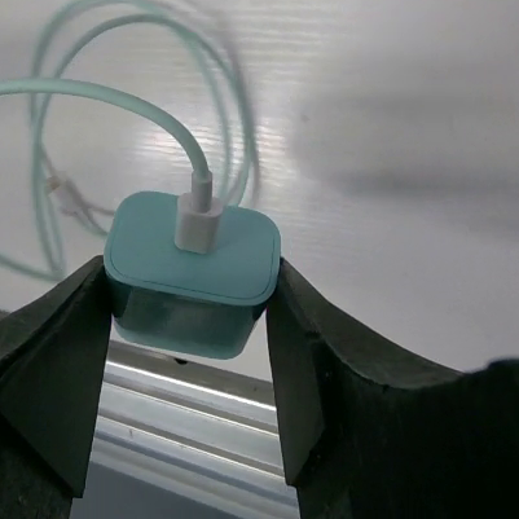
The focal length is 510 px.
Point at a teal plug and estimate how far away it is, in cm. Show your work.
Pixel: (184, 302)
Opposite edges: (105, 260), (272, 291)
Span in the image = √((272 - 105)² + (291 - 260)²) = 170 px
True span ≈ 4.0 cm
Depth = focal length · true span / span in the image = 510 · 4.0 / 170 = 12.0 cm
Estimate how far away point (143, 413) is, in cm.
31.0
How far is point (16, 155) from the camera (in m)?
0.283
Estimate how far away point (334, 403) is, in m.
0.064
